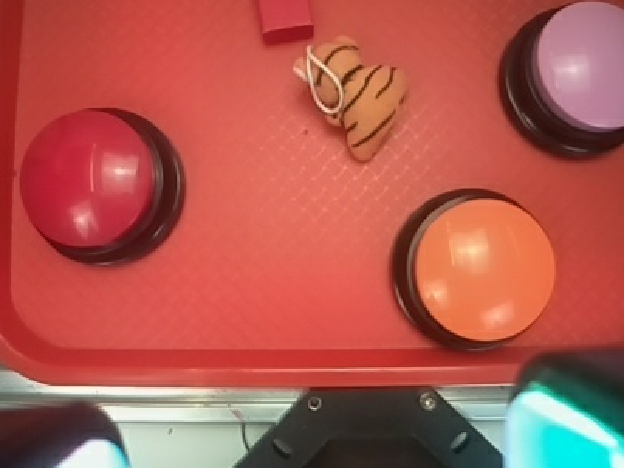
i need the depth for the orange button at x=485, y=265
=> 249 mm
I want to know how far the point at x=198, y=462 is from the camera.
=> 280 mm
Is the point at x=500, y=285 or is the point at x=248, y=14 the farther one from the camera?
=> The point at x=248, y=14
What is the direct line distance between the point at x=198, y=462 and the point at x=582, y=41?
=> 308 mm
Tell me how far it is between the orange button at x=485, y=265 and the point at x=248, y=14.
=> 195 mm
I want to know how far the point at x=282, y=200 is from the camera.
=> 290 mm
